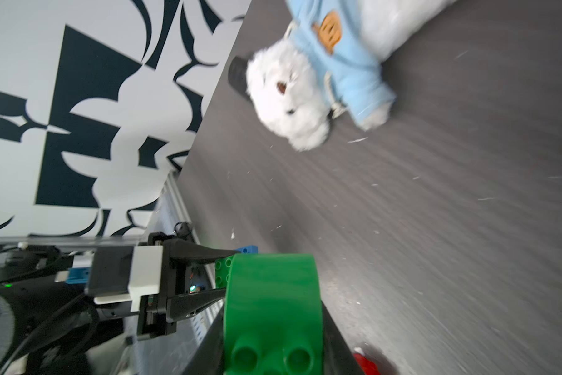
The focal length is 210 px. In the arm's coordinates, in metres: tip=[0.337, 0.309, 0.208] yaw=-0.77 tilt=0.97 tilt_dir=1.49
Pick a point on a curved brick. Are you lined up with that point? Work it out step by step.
Curved brick: pixel (274, 291)
Where the gripper would land if it went straight down: (395, 269)
Offset right in the image: about 0.017 m (as if seen from straight overhead; perspective puts the point's pixel left of the landing spot)
Offset up in the image: about 0.012 m (as if seen from straight overhead; perspective puts the point's pixel below the landing spot)
Image right, in the arm's axes = (cos(yaw), sin(yaw)) = (cos(-0.77), sin(-0.77)) = (0.718, -0.696)
Image up, in the arm's axes = (-sin(yaw), cos(yaw)) = (0.696, 0.718)
Move = offset right * image right + offset up * image up = 0.017 * (0.718, -0.696) + 0.012 * (0.696, 0.718) = (0.021, -0.003) m
New position = tip + move = (0.337, 0.309) + (0.021, -0.003) = (0.358, 0.306) m
Length of the move = sqrt(0.021^2 + (-0.003)^2) = 0.021 m
Lined up (within 0.02 m)? 0.021 >= 0.02, so no
